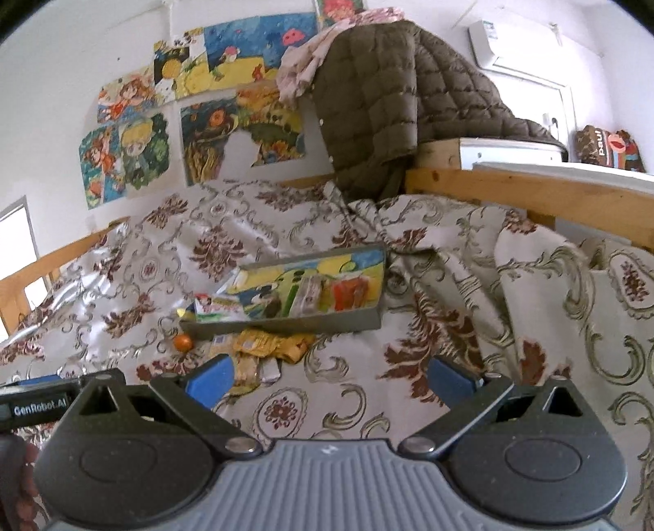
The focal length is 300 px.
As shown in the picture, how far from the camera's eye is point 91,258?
74.7 cm

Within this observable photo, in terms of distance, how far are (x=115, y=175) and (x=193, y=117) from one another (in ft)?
1.513

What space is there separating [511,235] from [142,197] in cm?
139.1

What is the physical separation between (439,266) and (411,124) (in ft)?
1.499

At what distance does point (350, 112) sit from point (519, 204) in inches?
25.14

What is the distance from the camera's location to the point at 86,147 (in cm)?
99.1

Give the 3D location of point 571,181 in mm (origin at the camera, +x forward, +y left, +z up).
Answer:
(289, -319, 134)

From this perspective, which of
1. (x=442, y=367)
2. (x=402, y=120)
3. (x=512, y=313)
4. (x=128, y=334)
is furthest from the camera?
(x=402, y=120)

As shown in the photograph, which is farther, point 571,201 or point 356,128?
point 356,128

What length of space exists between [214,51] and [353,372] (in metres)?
1.412

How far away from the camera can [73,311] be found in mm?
487

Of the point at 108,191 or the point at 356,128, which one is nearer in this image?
the point at 356,128

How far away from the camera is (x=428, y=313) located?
0.363 m

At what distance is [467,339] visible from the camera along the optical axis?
319 millimetres

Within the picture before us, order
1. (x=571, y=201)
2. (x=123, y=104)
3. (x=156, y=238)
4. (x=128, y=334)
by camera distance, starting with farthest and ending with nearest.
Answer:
(x=123, y=104), (x=156, y=238), (x=128, y=334), (x=571, y=201)

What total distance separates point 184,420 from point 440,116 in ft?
2.987

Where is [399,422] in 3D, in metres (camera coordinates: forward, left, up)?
(0.259, -0.065, -0.130)

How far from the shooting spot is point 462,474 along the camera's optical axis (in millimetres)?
44

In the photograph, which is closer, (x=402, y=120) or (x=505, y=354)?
(x=505, y=354)

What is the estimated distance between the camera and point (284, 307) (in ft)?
1.712

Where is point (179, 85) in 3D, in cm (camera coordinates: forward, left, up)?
(100.1, 66.5, 87.5)

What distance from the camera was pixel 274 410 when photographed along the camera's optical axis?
30.6 cm

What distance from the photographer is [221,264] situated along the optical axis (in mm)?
725
